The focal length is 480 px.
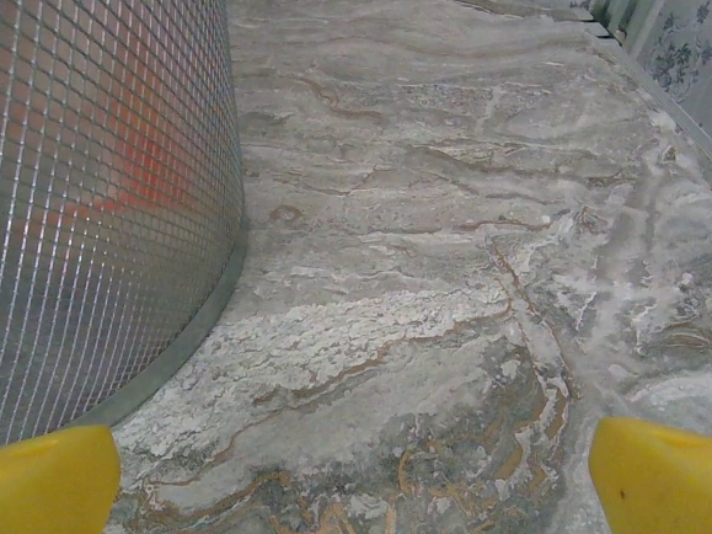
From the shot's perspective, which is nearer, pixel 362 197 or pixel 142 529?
pixel 142 529

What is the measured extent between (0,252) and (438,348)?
0.460 ft

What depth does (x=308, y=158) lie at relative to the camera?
0.838 feet

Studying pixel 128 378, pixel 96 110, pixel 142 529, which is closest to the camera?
pixel 96 110

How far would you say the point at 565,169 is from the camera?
25.5 centimetres

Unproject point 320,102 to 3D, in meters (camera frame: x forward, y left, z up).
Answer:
(0.289, 0.022, 0.099)

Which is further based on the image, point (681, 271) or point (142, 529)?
point (681, 271)

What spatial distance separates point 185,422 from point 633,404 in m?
0.158

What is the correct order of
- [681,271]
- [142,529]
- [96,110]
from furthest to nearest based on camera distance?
[681,271], [142,529], [96,110]

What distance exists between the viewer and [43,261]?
11.2 centimetres

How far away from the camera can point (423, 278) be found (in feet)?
0.673

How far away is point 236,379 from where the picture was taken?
0.568 feet

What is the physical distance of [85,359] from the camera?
0.476ft

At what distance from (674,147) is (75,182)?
0.297 meters

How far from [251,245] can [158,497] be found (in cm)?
10.6

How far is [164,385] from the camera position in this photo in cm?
17.1

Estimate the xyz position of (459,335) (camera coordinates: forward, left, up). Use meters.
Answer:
(0.188, -0.040, -0.027)

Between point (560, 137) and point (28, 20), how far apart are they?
0.260 metres

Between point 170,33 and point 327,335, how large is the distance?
0.114 m

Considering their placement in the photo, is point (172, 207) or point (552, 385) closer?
point (172, 207)

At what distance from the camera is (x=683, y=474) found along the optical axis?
70mm

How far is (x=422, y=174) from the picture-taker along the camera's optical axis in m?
0.249

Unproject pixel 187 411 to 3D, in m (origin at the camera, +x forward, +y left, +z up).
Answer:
(0.165, 0.058, -0.050)
